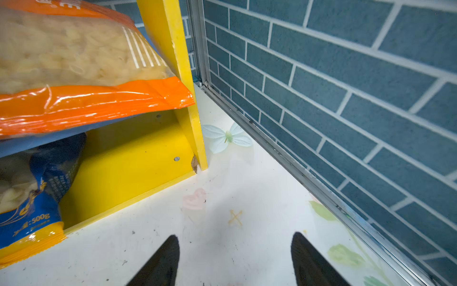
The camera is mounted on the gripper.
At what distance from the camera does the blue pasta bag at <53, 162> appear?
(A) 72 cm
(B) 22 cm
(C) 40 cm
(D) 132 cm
(B) 22 cm
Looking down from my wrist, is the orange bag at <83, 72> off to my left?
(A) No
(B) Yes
(B) Yes
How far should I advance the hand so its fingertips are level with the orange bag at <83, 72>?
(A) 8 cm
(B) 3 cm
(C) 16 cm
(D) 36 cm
(A) 8 cm
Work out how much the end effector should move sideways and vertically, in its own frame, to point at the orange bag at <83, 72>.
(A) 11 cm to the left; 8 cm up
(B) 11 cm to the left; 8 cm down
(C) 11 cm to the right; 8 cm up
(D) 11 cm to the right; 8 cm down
(A) 11 cm to the left; 8 cm up
